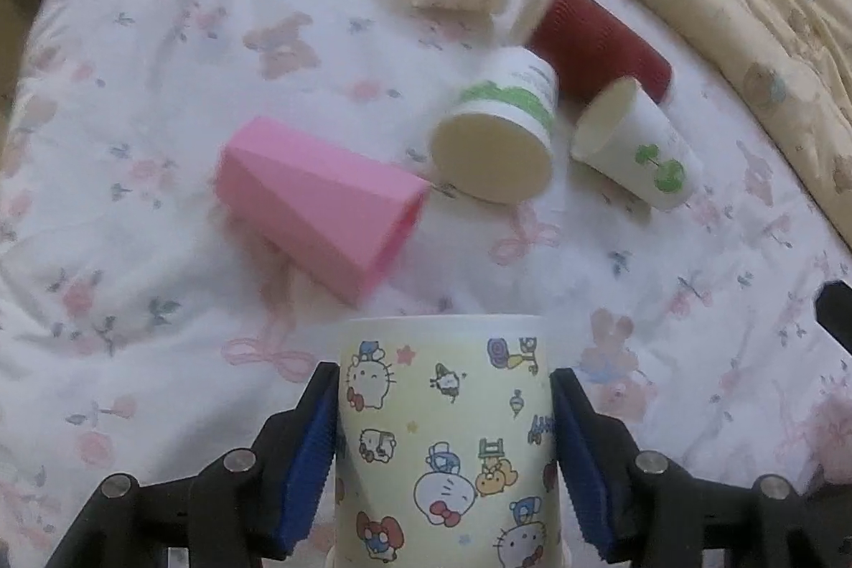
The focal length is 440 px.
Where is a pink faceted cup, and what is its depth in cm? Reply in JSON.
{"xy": [320, 206], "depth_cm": 18.5}
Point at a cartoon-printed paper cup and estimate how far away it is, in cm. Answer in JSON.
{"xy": [446, 472], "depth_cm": 8.5}
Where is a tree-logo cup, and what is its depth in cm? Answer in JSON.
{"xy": [636, 145], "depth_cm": 25.5}
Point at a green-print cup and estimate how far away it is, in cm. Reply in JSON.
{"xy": [499, 134], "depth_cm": 22.2}
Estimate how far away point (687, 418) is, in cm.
24.6
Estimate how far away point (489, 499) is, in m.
0.09
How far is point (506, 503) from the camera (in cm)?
8.5
